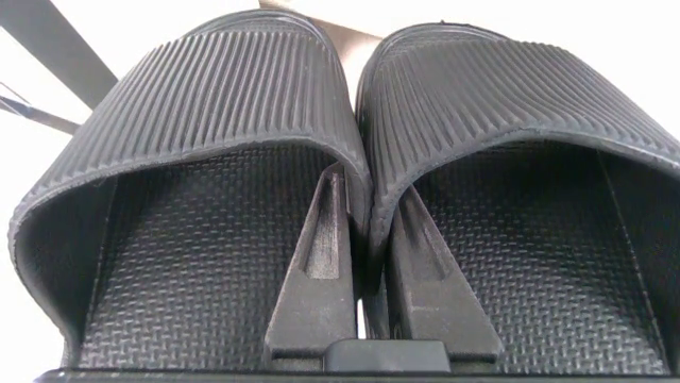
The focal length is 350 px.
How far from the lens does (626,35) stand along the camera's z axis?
454 mm

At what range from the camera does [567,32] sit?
0.475 meters

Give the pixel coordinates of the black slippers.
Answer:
[245,138]

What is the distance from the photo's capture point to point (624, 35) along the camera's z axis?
17.91 inches

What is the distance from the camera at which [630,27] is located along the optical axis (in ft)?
1.460
